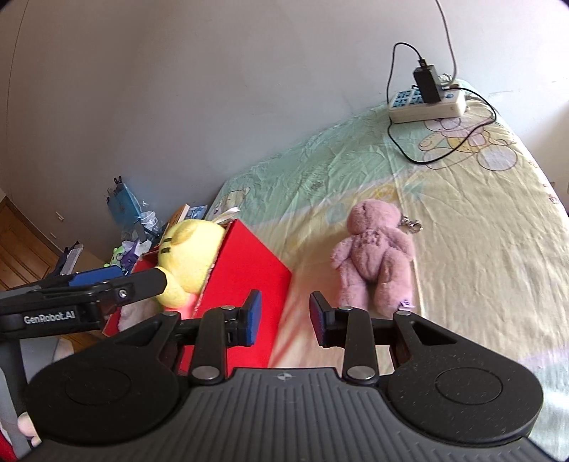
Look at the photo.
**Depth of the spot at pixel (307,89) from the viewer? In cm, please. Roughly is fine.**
Roughly 59 centimeters.

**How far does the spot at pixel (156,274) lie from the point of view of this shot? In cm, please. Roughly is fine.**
Roughly 17 centimeters.

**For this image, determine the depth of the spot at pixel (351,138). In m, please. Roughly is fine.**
Roughly 0.55 meters.

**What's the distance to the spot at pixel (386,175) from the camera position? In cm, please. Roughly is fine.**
Roughly 41 centimeters.

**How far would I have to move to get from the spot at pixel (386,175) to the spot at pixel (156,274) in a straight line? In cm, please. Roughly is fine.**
Roughly 37 centimeters.

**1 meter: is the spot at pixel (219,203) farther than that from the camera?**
No.

